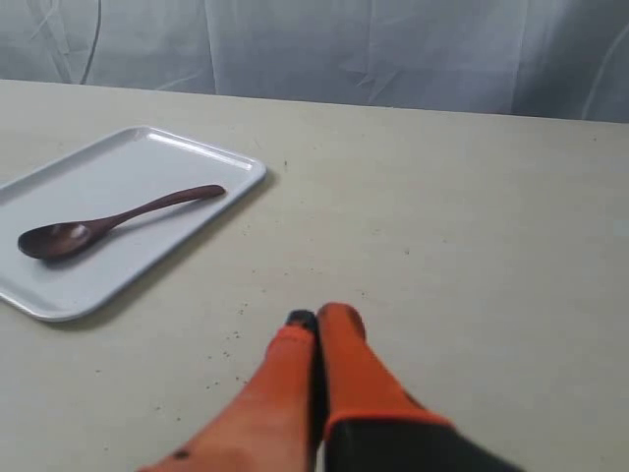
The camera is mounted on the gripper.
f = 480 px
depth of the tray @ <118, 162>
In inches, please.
It's 20.2 inches away.
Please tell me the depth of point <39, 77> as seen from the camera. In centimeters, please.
Approximately 84.3 centimeters.
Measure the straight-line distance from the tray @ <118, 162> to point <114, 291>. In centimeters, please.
20.3 centimeters
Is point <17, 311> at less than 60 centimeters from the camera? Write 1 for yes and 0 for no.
1
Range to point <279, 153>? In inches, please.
About 21.4 inches from the camera.
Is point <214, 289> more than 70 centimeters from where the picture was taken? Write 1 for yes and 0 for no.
0
